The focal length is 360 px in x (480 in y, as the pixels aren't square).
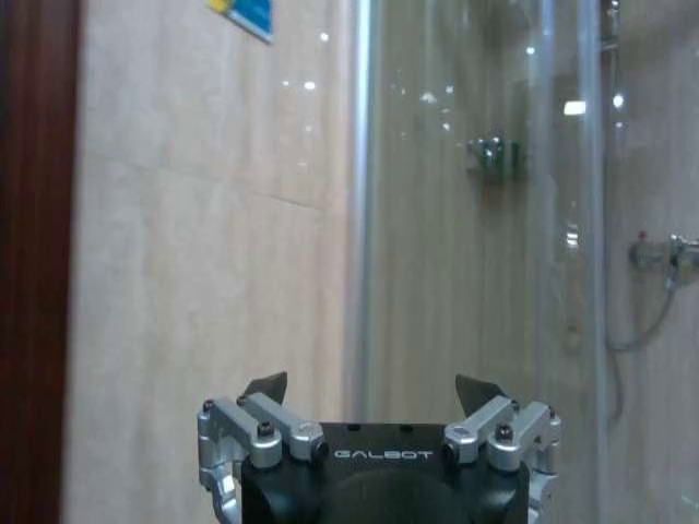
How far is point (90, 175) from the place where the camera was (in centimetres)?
43.8

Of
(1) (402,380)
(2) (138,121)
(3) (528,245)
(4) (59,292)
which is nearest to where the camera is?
(4) (59,292)

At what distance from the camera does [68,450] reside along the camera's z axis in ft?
1.363

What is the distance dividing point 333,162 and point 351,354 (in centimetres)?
31.5

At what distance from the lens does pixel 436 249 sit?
2.269 ft

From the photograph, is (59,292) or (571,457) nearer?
(59,292)

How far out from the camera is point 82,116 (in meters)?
0.434

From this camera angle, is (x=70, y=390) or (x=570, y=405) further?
(x=570, y=405)

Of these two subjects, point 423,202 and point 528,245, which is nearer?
point 528,245

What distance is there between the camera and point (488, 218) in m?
0.634

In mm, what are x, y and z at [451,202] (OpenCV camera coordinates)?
(180, -86, 681)

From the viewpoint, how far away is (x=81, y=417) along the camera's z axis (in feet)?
1.394

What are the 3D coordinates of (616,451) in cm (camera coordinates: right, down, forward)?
(81.8, 44.9, 111.8)

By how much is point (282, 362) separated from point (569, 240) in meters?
0.505

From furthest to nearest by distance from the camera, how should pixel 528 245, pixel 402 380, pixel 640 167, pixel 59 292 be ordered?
pixel 640 167 > pixel 402 380 > pixel 528 245 > pixel 59 292

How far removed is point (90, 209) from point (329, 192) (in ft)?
1.402

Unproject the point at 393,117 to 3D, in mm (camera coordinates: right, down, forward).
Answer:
(80, -241, 788)

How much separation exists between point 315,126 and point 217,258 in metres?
0.299

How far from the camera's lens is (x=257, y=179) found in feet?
2.039

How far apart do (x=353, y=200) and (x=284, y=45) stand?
274 mm

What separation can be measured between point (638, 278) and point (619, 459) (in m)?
0.430

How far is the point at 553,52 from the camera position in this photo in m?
0.576

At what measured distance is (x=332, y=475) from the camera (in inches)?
4.36
